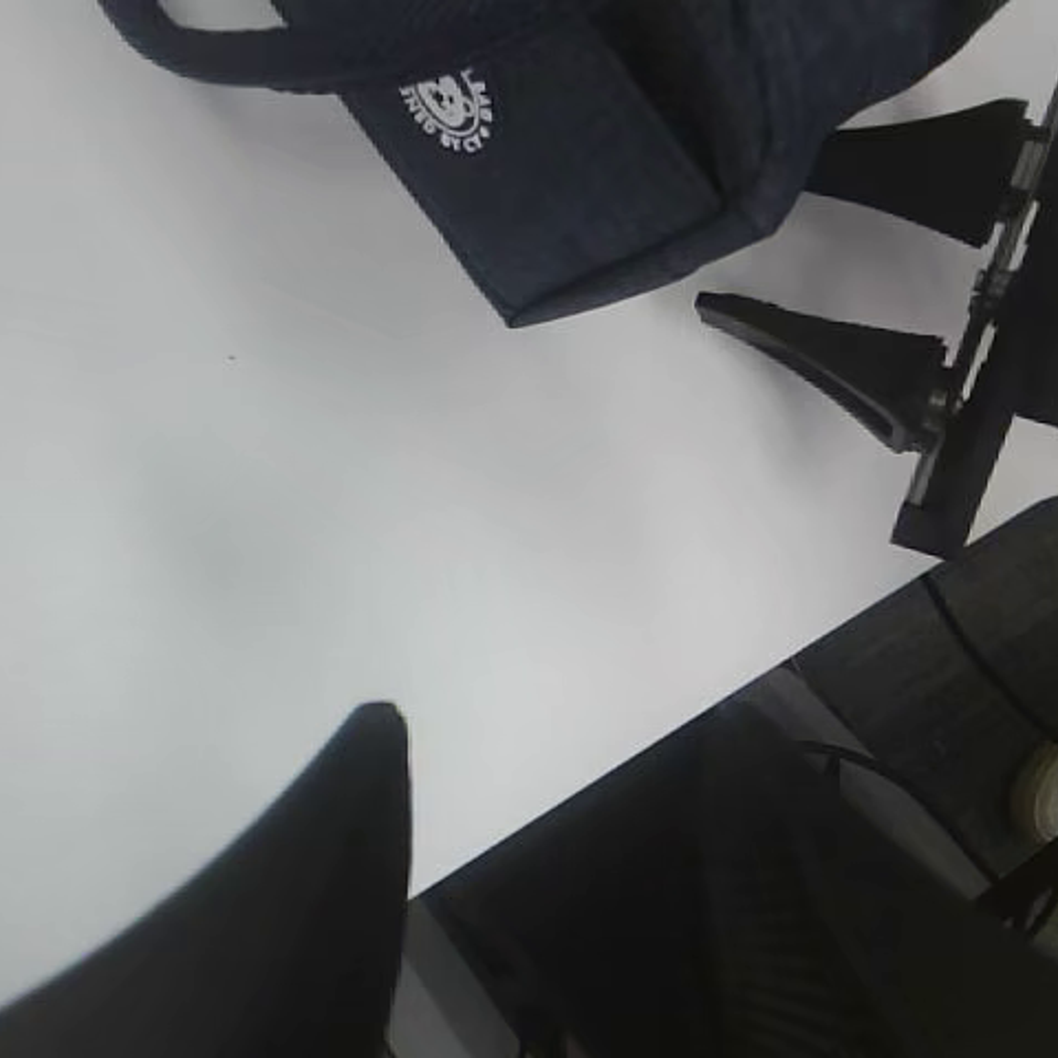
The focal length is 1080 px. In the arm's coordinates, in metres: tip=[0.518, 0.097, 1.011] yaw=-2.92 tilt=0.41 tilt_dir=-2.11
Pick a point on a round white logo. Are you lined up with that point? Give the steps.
Round white logo: at (448, 109)
Where the gripper would land: (336, 537)
Offset right in the picture ≈ 0.023 m
Offset up in the picture ≈ 0.121 m
Picture right, in the arm's axes = (cos(yaw), sin(yaw)) = (cos(-2.92), sin(-2.92)) = (-0.976, -0.220)
Picture up, in the arm's axes = (-sin(yaw), cos(yaw)) = (0.220, -0.976)
Move = offset right × picture right + offset up × picture up = 0.023 × (-0.976, -0.220) + 0.121 × (0.220, -0.976) = (0.004, -0.123) m
Goal = tip + move = (0.518, 0.097) + (0.004, -0.123) = (0.522, -0.026) m
Distance to move = √(0.004² + (-0.123)²) = 0.123 m
Lined up (within 0.02 m)? 0.123 ≥ 0.02, so no
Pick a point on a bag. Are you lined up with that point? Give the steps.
Bag: at (591, 148)
Where the gripper would land: (336, 537)
Offset right in the picture ≈ 0.050 m
Offset up in the picture ≈ 0.104 m
Picture right, in the arm's axes = (cos(yaw), sin(yaw)) = (cos(-2.92), sin(-2.92)) = (-0.976, -0.220)
Picture up, in the arm's axes = (-sin(yaw), cos(yaw)) = (0.220, -0.976)
Move = offset right × picture right + offset up × picture up = 0.050 × (-0.976, -0.220) + 0.104 × (0.220, -0.976) = (-0.026, -0.113) m
Goal = tip + move = (0.518, 0.097) + (-0.026, -0.113) = (0.492, -0.016) m
Distance to move = √((-0.026)² + (-0.113)²) = 0.116 m
Lined up (within 0.02 m)? 0.116 ≥ 0.02, so no
